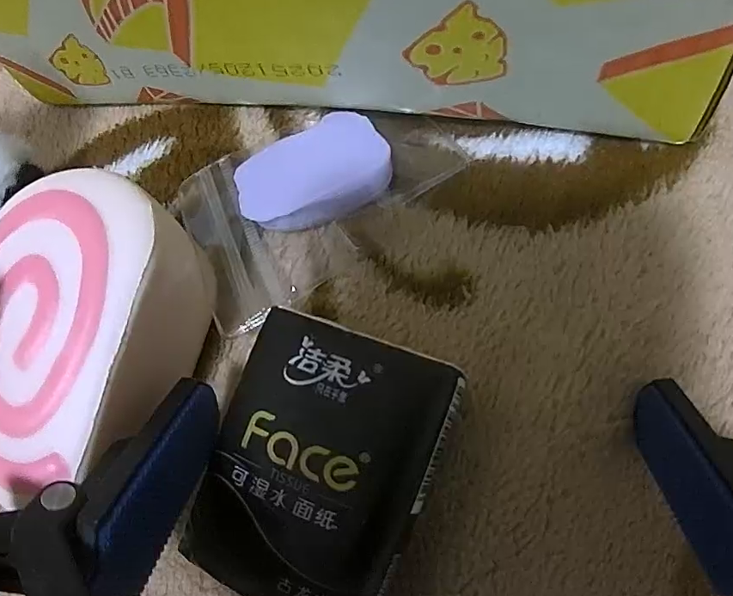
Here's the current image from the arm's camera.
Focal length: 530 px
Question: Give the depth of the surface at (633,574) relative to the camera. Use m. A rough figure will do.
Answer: Somewhere near 0.10 meters.

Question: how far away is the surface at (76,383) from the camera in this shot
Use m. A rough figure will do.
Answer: Approximately 0.10 meters.

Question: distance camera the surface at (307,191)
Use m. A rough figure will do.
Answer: Approximately 0.13 meters.

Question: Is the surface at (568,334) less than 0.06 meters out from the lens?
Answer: no

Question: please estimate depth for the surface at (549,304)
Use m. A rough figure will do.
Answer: Close to 0.12 meters.

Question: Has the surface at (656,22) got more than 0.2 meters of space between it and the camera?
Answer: no

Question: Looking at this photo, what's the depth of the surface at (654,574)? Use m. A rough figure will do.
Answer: I'd estimate 0.10 meters.

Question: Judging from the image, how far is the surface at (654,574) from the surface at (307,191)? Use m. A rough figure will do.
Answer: Looks like 0.13 meters.

